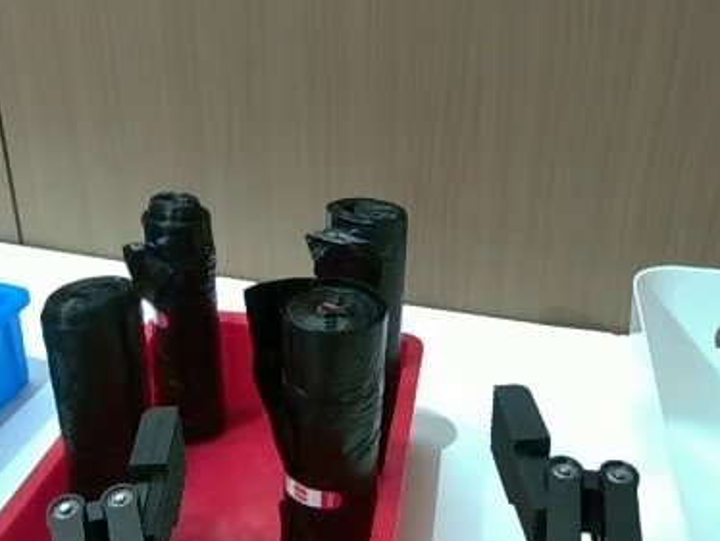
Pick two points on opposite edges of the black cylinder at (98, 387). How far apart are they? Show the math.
Real span ≈ 4.0 cm
Opposite edges: (55, 395), (145, 380)
Span in the image = √((145 − 55)² + (395 − 380)²) = 91 px
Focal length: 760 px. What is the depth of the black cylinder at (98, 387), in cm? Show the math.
Distance from the camera = focal length × real span / span in the image = 760 × 4.0 / 91 = 33.4 cm
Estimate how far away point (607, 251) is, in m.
0.587
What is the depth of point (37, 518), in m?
0.354
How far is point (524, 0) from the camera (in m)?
0.539
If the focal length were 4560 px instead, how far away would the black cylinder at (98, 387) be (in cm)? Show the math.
Distance from the camera = focal length × real span / span in the image = 4560 × 4.0 / 91 = 200.4 cm
